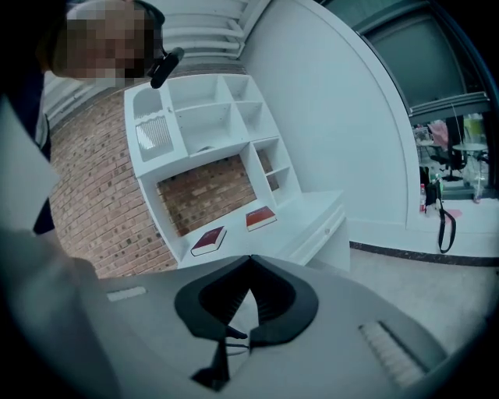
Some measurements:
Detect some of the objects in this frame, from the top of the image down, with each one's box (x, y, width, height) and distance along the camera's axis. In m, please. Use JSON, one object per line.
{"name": "white desk with shelves", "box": [125, 74, 224, 193], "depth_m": 0.699}
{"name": "red book", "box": [246, 207, 31, 24], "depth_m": 0.678}
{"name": "red book", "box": [191, 226, 36, 30], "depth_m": 0.584}

